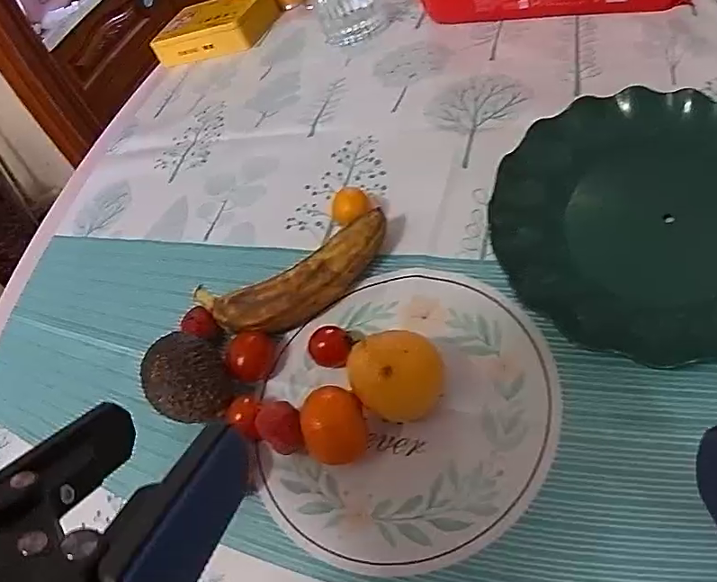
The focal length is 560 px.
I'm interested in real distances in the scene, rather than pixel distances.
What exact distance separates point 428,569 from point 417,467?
0.061 meters

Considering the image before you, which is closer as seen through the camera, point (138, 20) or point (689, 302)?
point (689, 302)

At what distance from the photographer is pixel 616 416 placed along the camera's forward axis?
280 mm

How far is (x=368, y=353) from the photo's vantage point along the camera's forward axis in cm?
30.5

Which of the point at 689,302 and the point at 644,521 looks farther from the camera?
the point at 689,302

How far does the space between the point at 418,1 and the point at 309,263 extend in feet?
1.399

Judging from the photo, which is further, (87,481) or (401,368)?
(401,368)

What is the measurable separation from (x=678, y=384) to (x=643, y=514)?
0.261ft

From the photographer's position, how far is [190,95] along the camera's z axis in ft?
2.197

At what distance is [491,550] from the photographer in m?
0.268

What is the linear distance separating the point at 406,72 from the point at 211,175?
0.734 ft

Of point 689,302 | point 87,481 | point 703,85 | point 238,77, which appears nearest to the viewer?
point 87,481

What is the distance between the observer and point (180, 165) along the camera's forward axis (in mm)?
576

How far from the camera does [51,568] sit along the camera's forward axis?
0.240ft

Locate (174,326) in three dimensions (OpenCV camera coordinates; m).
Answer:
(-0.155, 0.030, 0.444)

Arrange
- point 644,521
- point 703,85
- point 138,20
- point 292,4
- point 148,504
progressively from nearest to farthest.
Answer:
point 148,504 → point 644,521 → point 703,85 → point 292,4 → point 138,20

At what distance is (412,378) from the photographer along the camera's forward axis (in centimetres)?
29.4

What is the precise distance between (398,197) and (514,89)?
15.4 cm

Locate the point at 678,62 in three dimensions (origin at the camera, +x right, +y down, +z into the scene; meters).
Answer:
(0.287, -0.213, 0.412)

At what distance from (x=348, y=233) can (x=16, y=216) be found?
1407mm

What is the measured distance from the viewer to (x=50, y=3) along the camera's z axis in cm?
124.8

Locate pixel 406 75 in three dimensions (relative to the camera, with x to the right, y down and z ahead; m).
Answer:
(0.043, -0.218, 0.526)

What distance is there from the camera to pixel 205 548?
9.9 cm
